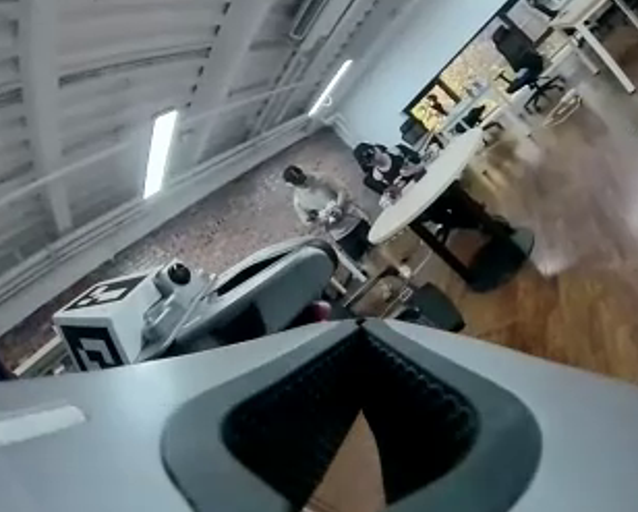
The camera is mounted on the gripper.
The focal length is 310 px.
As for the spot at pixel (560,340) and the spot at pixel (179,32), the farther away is the spot at pixel (179,32).
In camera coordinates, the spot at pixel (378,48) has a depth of 4.4 meters.
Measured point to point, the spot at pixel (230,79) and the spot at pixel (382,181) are 1.8 meters apart.
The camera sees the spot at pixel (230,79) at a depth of 2.7 meters.
